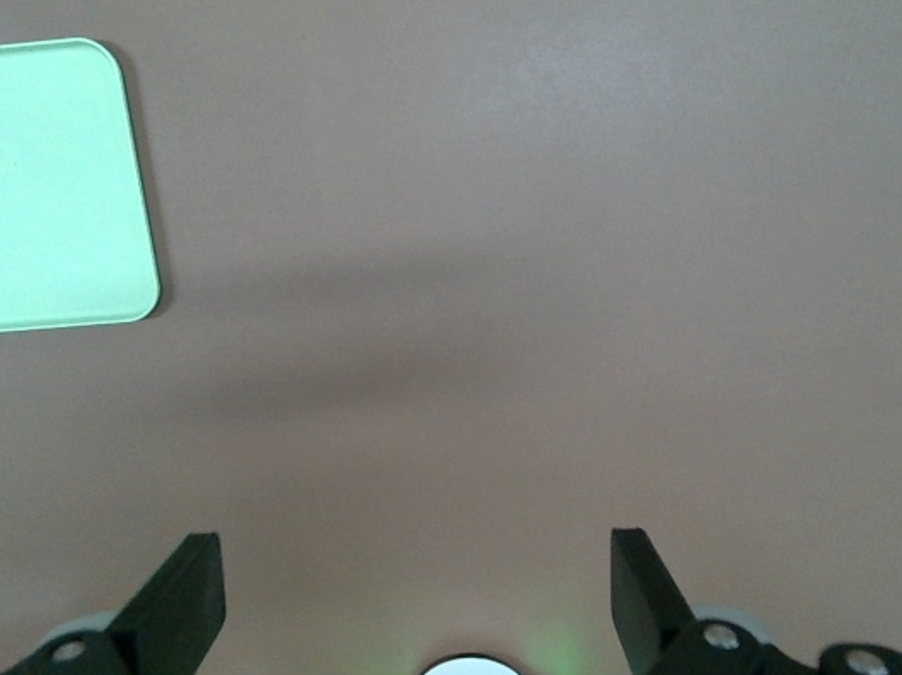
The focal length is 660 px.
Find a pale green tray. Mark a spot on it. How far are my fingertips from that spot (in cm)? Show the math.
Where the fingertips would meet: at (417, 539), depth ≈ 16.4 cm
Pale green tray: at (31, 229), depth ≈ 63.8 cm
Ahead = object depth - fingertip depth = 63.8 - 16.4 = 47.4 cm
Right of the fingertips ≈ -40.8 cm
Down from the fingertips ≈ -12.8 cm
Straight-line distance = √(ahead² + right² + down²) = √(47.4² + (-40.8)² + (-12.8)²) = 63.8 cm
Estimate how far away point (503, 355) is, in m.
0.651
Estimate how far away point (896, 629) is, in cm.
70.1
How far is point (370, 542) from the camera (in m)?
0.702
